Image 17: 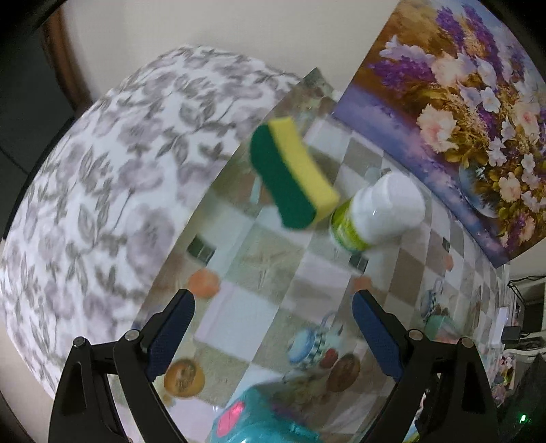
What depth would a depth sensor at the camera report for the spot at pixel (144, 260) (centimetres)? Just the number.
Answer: 18.9
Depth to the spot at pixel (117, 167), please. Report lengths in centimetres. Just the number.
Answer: 20.7
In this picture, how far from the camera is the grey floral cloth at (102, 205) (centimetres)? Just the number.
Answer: 19.2
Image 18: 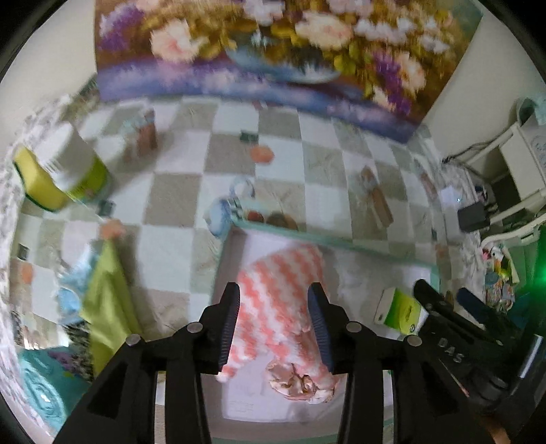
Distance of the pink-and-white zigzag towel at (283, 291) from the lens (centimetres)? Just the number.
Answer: 16.1
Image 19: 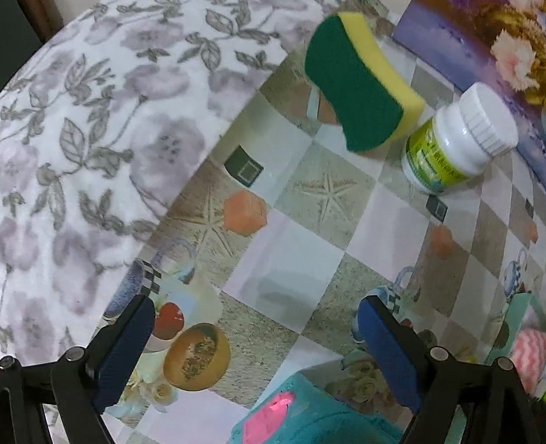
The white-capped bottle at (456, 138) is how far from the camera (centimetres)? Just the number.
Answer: 14.9
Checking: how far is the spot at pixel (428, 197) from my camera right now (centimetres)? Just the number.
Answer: 21.8
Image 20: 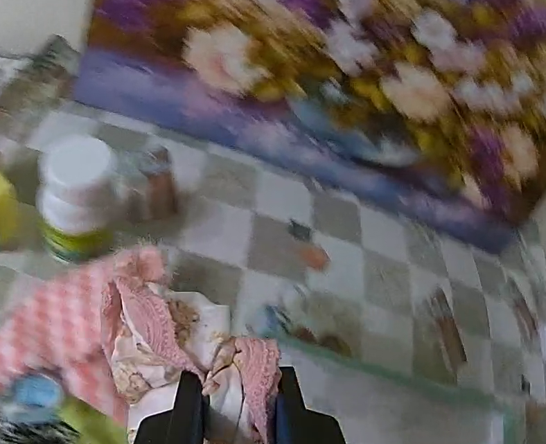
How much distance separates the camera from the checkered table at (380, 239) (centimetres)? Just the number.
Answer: 48.4
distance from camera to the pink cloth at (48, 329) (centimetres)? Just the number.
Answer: 24.1
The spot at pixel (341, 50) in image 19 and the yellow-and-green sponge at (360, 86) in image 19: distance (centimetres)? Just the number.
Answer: 2.9
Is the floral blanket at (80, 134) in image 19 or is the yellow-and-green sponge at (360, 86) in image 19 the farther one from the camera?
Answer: floral blanket
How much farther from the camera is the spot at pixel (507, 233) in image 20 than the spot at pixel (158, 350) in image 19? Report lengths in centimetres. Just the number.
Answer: 38.6
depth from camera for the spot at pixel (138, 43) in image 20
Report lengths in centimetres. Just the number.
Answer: 40.6
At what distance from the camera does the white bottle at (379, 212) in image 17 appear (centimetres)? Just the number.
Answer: 15.2
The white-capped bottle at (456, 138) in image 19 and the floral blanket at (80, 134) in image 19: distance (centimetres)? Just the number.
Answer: 30.2
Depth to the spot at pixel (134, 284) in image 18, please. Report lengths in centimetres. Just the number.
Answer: 18.2
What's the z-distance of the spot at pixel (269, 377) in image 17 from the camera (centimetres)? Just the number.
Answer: 18.3
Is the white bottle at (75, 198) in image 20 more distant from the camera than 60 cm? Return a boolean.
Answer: false
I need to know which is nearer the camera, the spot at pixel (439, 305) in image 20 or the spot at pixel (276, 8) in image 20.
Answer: spot at pixel (276, 8) in image 20
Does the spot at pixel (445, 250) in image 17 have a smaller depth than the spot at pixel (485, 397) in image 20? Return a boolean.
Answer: true
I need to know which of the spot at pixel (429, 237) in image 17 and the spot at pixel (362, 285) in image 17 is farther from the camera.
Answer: spot at pixel (429, 237) in image 17
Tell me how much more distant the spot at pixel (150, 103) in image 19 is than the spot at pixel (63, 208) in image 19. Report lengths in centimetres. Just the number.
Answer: 3.2
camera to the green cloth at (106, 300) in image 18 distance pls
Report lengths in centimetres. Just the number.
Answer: 14.4
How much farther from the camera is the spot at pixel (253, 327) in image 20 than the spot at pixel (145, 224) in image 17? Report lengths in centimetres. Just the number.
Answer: 16.0
